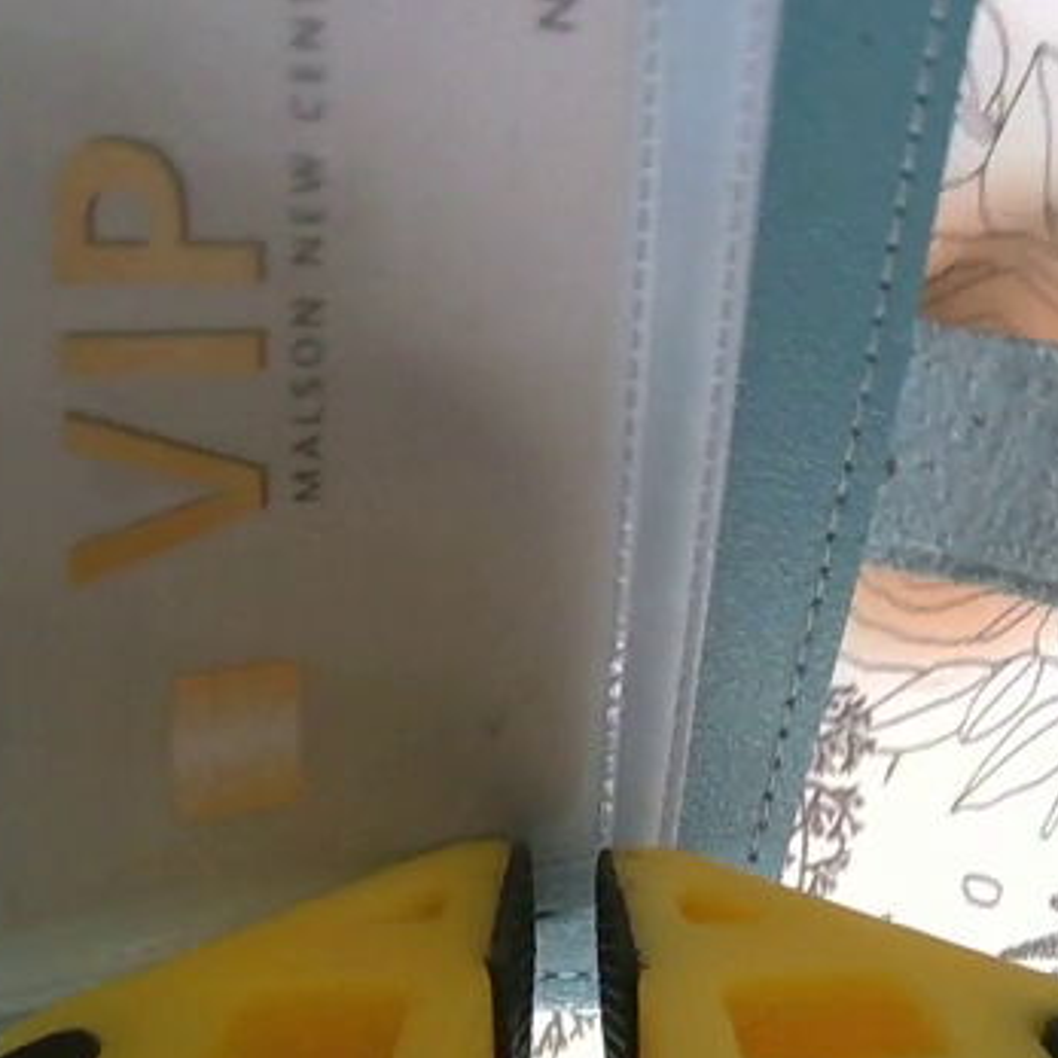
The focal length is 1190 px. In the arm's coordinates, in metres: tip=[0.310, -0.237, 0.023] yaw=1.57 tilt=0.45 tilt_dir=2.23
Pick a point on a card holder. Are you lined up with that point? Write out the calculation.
Card holder: at (852, 248)
Going straight down, the gripper lands at: (573, 897)
Offset right in the picture ≈ 0.023 m
Offset up in the picture ≈ 0.050 m
Picture right, in the arm's axes = (cos(yaw), sin(yaw)) = (cos(1.57), sin(1.57)) = (0.001, 1.000)
Picture up, in the arm's axes = (-sin(yaw), cos(yaw)) = (-1.000, 0.001)
Move = offset right × picture right + offset up × picture up = 0.023 × (0.001, 1.000) + 0.050 × (-1.000, 0.001) = (-0.050, 0.023) m
Goal = tip + move = (0.310, -0.237) + (-0.050, 0.023) = (0.260, -0.214) m
Length of the move = √((-0.050)² + 0.023²) = 0.055 m
Lined up (within 0.02 m)? 0.055 ≥ 0.02, so no
